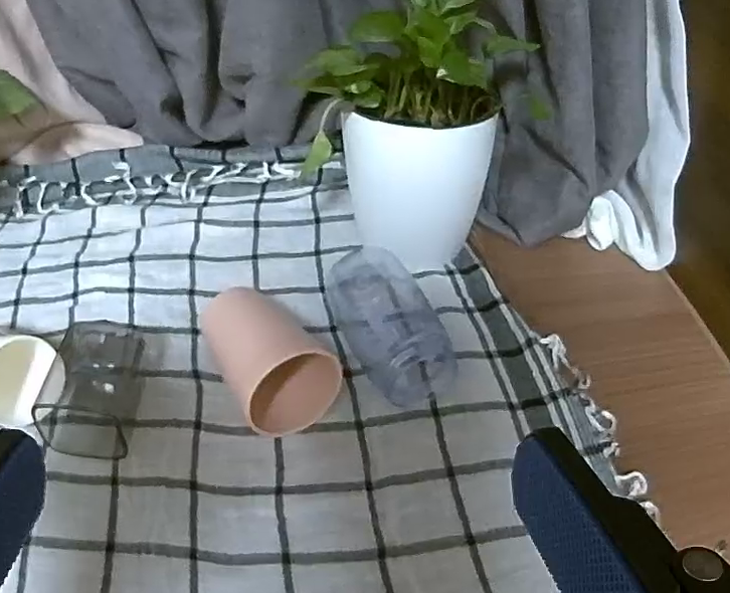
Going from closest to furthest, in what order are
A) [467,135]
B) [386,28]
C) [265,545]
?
[265,545] → [386,28] → [467,135]

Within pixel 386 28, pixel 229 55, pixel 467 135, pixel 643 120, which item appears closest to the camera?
pixel 386 28

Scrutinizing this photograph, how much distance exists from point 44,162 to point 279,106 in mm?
298

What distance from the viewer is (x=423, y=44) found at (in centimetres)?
43.3

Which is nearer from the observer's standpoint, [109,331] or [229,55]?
[109,331]

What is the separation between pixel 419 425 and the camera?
441mm

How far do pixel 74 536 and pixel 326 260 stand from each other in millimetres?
342

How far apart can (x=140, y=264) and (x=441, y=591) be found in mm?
411

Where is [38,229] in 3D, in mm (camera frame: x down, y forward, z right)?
(-72, 611, -361)

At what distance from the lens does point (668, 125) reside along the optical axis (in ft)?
1.773

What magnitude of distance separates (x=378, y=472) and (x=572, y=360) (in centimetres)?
19.9

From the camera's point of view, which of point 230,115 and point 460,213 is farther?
point 230,115

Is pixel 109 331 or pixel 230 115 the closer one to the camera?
pixel 109 331

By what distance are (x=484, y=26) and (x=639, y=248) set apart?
11.04 inches

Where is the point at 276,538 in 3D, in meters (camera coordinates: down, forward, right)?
(0.154, 0.366, -0.052)

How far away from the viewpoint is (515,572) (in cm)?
35.0

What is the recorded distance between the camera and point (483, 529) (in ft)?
1.230

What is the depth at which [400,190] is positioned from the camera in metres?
0.519

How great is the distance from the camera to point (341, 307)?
47.8 cm

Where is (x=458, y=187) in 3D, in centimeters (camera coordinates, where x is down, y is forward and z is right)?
(-9.2, 52.0, 8.1)

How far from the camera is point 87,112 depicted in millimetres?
674

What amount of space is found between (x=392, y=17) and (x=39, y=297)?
40.9cm

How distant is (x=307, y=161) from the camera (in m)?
0.513
